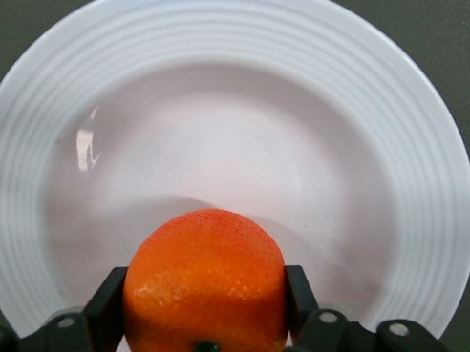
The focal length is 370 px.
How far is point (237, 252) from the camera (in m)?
0.137
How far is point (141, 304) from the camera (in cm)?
12.9
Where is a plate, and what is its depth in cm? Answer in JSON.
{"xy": [236, 93], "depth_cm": 16.1}
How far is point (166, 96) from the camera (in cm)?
16.3
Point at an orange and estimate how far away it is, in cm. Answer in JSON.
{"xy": [204, 309], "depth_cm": 12.6}
